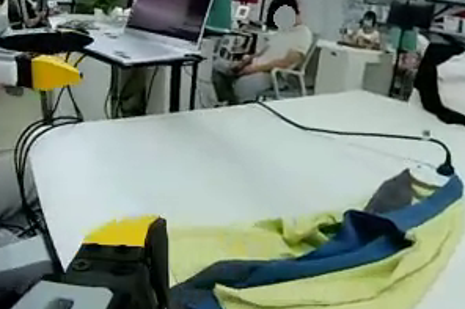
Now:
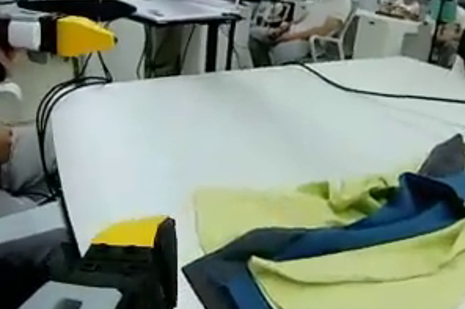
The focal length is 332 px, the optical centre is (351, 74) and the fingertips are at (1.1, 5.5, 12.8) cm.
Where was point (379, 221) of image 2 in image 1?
[327, 253]
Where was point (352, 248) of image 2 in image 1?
[303, 277]
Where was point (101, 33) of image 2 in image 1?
[71, 71]
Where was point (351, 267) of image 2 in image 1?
[301, 293]
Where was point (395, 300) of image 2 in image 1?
out of view
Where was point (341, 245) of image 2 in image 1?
[293, 274]
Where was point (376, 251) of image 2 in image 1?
[324, 279]
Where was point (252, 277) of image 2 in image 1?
[217, 301]
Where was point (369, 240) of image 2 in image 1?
[318, 270]
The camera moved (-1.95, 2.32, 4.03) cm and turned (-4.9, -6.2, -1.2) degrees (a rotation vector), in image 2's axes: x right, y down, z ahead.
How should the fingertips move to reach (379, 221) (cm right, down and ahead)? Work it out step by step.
In image 1: (327, 253)
Lens distortion: too large to triangulate
Depth by eye ≈ 26.0 cm
Right of the camera ≈ 2.4 cm
Down from the camera ≈ 12.5 cm
Offset = (right, down, depth) - fingertips = (2.4, 12.5, 26.0) - (1.1, 5.5, 12.8) = (1.3, 7.0, 13.2) cm
Is that point where the fingertips would close? no
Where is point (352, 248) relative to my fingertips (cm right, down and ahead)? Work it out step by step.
In image 1: (303, 277)
Lens distortion: too large to triangulate
Depth by eye ≈ 23.9 cm
Right of the camera ≈ 0.1 cm
Down from the camera ≈ 13.9 cm
Offset = (right, down, depth) - fingertips = (0.1, 13.9, 23.9) - (1.1, 5.5, 12.8) = (-1.0, 8.4, 11.1) cm
Is that point where the fingertips would close? no
